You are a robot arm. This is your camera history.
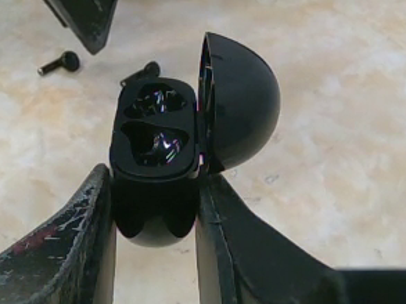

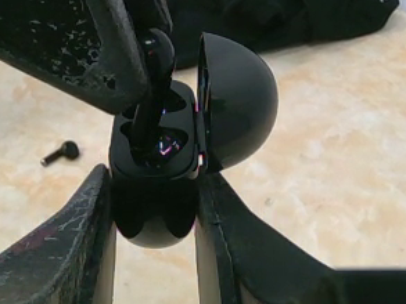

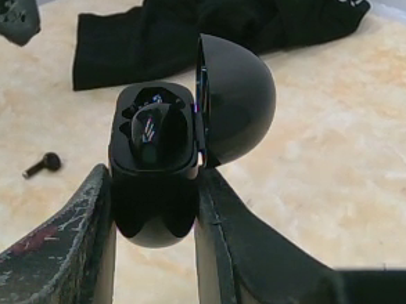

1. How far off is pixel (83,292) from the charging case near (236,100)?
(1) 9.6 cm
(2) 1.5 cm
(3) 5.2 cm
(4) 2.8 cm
3
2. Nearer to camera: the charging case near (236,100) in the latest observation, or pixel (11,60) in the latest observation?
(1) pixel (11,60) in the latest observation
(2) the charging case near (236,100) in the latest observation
2
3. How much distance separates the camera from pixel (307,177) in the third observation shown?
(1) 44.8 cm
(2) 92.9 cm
1
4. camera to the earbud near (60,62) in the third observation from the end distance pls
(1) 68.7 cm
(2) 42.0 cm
2
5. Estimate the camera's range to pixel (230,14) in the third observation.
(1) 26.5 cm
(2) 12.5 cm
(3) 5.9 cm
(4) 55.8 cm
4
